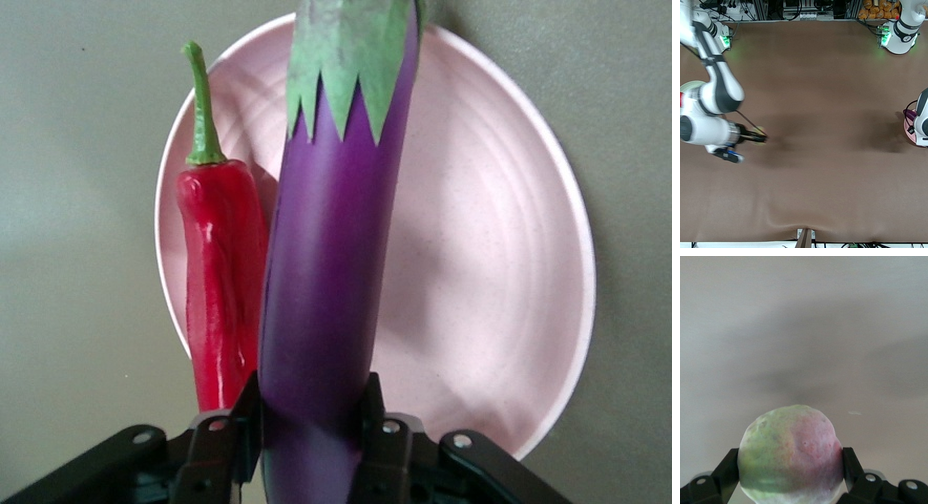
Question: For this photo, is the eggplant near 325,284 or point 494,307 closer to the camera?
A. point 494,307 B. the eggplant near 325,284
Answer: B.

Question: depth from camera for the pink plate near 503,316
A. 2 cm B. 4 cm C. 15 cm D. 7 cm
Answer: C.

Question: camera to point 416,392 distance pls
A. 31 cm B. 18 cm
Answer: B.

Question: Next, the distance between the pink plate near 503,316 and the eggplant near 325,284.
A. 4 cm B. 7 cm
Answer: B.

